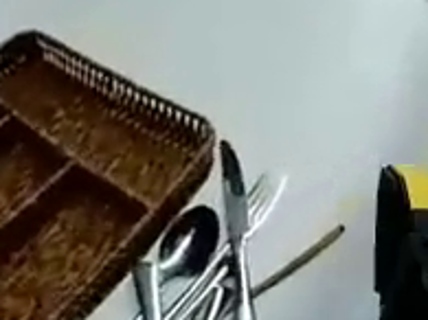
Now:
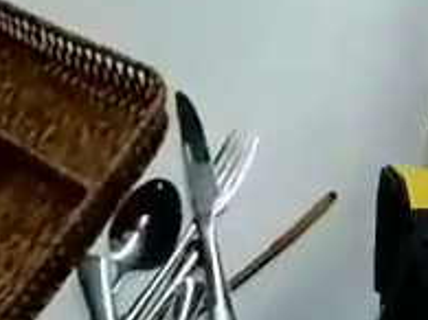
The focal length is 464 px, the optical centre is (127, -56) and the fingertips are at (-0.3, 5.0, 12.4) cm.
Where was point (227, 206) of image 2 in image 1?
[256, 231]
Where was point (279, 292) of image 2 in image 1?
[292, 299]
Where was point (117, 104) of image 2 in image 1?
[171, 145]
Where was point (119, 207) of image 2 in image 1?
[169, 226]
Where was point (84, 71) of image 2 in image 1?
[146, 117]
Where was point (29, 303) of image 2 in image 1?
[91, 296]
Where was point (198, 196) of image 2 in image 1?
[233, 221]
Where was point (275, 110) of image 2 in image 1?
[301, 157]
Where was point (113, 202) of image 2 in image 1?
[164, 222]
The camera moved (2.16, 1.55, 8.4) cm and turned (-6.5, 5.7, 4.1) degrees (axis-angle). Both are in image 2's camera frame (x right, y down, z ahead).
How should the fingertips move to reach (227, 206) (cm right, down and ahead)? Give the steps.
In image 1: (256, 231)
Lens distortion: too large to triangulate
Depth ≈ 28.0 cm
Right of the camera ≈ 6.9 cm
Down from the camera ≈ 18.2 cm
From the fingertips = (right, down, depth) - fingertips = (6.9, 18.2, 28.0) - (-0.3, 5.0, 12.4) = (7.2, 13.2, 15.6) cm
Would closing now pinch that exact spot? no
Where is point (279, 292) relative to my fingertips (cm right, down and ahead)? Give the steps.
In image 1: (292, 299)
Lens distortion: too large to triangulate
Depth ≈ 22.2 cm
Right of the camera ≈ 9.7 cm
Down from the camera ≈ 22.2 cm
From the fingertips = (right, down, depth) - fingertips = (9.7, 22.2, 22.2) - (-0.3, 5.0, 12.4) = (10.0, 17.2, 9.8) cm
Would closing now pinch that exact spot? no
